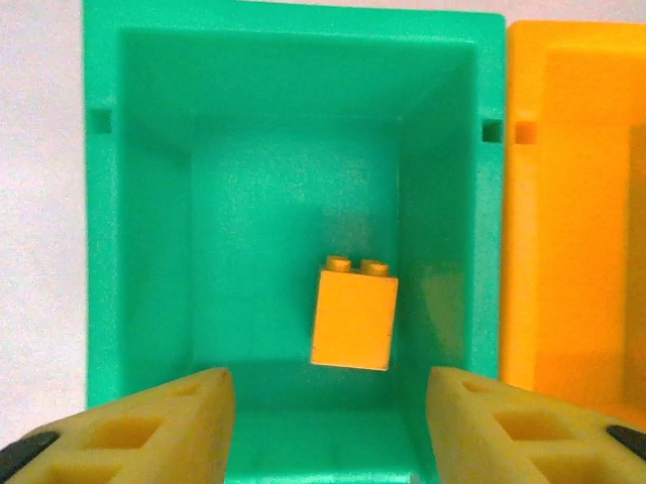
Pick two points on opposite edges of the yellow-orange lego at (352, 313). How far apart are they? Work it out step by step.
Actual size ≈ 3.1 cm
Opposite edges: (316, 309), (393, 318)
Apparent size = √((393 − 316)² + (318 − 309)²) = 78 px
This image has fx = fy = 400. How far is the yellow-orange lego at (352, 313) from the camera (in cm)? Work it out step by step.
Distance from the camera = focal length × actual size / apparent size = 400 × 3.1 / 78 = 15.9 cm
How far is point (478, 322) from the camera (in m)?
0.12
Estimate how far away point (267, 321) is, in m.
0.19
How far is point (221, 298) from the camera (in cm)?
18.6
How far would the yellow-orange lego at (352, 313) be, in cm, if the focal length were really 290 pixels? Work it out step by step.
Distance from the camera = focal length × actual size / apparent size = 290 × 3.1 / 78 = 11.5 cm
